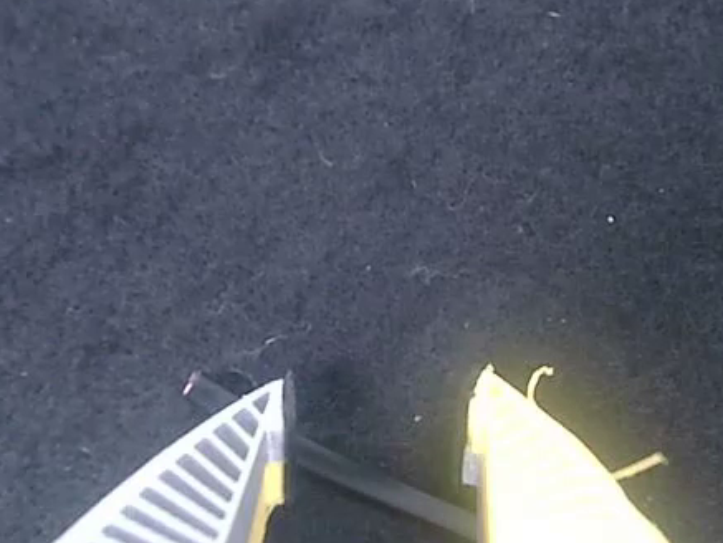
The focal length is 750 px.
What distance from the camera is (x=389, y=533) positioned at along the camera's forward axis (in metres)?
0.132

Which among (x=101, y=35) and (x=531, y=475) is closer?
(x=531, y=475)

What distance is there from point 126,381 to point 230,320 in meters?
0.020

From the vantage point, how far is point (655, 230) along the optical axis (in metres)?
0.137

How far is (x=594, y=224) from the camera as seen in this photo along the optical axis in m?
0.136

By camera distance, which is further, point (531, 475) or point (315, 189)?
point (315, 189)

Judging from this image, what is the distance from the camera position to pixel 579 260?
5.33 inches

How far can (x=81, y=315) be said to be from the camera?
0.126m

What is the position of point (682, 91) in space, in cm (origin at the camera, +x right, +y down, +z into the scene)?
(5.8, -3.2, 13.7)

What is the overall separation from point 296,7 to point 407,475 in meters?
0.083

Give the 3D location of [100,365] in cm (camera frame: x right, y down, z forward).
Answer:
(-4.4, 1.6, 12.6)

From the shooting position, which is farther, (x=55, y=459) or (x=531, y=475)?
(x=55, y=459)

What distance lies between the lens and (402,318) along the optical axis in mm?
132

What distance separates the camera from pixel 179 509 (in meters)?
0.093

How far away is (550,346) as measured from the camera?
0.135 meters

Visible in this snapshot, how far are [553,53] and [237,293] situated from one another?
69 millimetres

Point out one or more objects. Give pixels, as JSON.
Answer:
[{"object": "thin black cable", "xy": [359, 482]}]

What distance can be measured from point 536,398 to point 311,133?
62 millimetres
